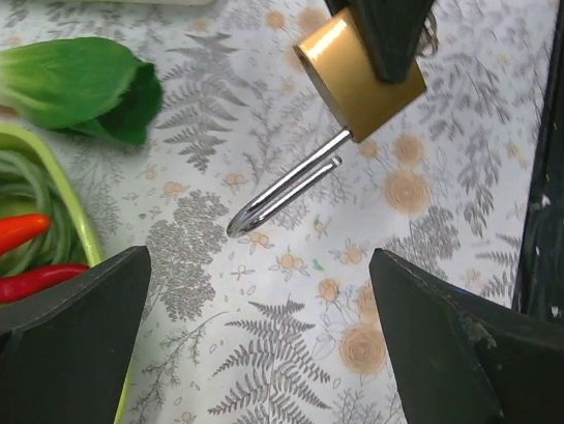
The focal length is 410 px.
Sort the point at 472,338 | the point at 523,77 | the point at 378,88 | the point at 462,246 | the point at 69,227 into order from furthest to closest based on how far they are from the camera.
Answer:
the point at 523,77, the point at 462,246, the point at 69,227, the point at 378,88, the point at 472,338

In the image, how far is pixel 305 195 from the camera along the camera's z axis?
0.382 metres

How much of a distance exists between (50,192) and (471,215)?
36.9 cm

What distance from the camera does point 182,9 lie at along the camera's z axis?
43.3 centimetres

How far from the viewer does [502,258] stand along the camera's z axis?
366mm

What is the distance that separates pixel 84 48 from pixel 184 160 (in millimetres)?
133

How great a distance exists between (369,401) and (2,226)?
32.5 centimetres

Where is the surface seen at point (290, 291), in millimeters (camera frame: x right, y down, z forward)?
(7, 70, 360)

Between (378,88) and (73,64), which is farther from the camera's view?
(73,64)

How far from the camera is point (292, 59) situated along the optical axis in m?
0.416

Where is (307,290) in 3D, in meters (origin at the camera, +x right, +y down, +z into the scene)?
(0.023, 0.069, 0.360)

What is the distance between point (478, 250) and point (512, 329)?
1.041 feet

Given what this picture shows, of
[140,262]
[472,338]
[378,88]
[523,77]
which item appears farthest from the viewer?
[523,77]

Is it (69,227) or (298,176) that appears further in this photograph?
(69,227)

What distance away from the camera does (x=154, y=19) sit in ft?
1.414

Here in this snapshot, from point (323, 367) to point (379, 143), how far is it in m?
0.211

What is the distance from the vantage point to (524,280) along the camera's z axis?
364 millimetres

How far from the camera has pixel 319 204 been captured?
379 millimetres

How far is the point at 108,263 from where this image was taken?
0.398ft

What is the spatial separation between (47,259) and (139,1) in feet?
0.906

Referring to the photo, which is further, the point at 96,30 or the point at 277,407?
the point at 96,30

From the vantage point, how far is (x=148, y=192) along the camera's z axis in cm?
38.4

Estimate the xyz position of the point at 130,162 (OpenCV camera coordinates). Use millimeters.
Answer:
(-148, -49, 392)
